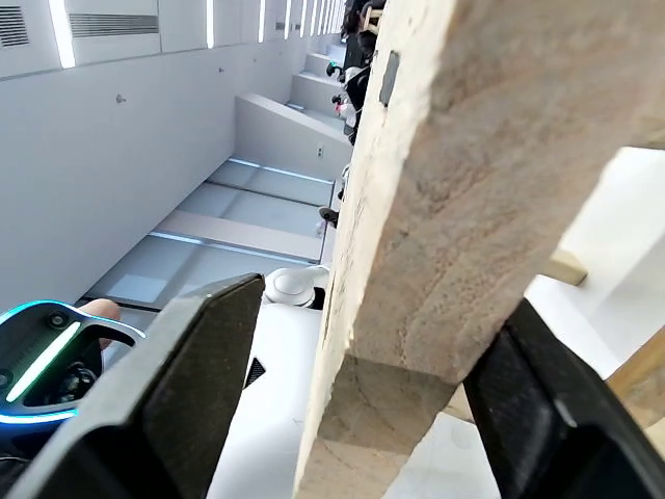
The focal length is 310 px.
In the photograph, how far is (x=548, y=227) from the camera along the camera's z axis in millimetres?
52

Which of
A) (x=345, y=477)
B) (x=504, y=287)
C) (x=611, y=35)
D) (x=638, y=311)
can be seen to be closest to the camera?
(x=611, y=35)

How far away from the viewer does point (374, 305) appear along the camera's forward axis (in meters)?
0.06

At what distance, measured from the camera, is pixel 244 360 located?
0.09 metres

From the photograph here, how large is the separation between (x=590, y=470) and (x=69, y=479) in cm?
8.2

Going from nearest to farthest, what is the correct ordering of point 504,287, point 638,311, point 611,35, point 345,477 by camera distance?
point 611,35 → point 504,287 → point 345,477 → point 638,311

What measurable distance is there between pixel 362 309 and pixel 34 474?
0.06 m

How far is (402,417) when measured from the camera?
78mm

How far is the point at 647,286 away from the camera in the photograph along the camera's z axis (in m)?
0.24

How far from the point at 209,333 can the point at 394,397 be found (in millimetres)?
44

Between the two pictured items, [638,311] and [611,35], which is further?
[638,311]

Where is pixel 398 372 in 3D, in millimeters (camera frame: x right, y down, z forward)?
(12, 24, 69)

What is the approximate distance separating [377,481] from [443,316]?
0.222ft

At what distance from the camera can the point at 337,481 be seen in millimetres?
100

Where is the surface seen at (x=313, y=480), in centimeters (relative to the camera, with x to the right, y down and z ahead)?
(-0.9, 7.0, 10.2)

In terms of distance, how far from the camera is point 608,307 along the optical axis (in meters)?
0.27

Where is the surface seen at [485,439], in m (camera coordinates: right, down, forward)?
(0.030, 0.037, 0.067)

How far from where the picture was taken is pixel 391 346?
0.216ft

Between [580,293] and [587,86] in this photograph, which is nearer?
[587,86]

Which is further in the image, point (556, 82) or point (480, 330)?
point (480, 330)

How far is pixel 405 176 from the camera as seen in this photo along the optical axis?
5.1cm

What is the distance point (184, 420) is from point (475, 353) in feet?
0.19
